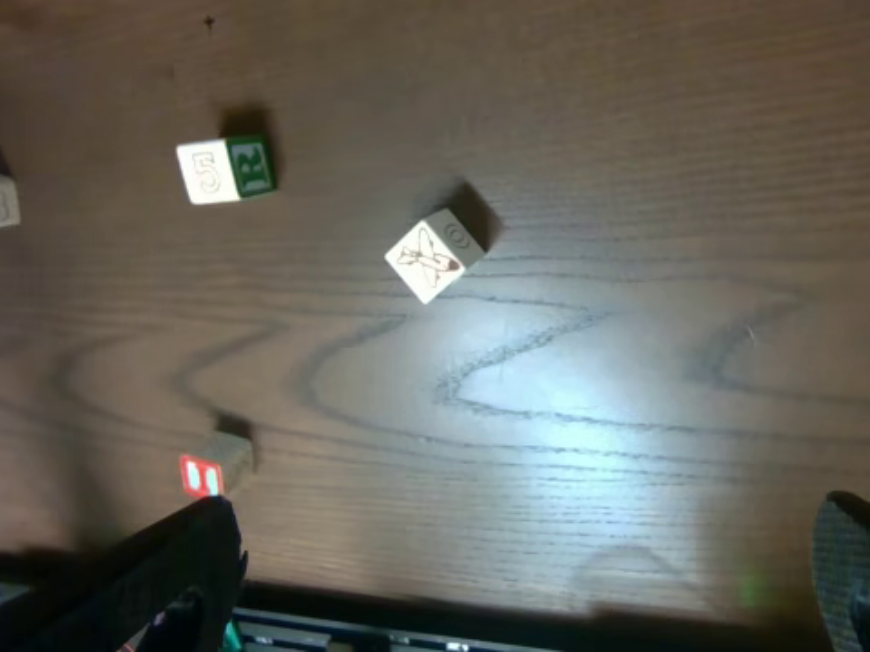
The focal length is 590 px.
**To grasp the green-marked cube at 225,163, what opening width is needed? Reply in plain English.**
That'd be about 28 millimeters.

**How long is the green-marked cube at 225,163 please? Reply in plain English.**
Roughly 41 millimeters.

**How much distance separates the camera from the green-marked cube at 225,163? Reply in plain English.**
It's roughly 283 millimeters from the lens.

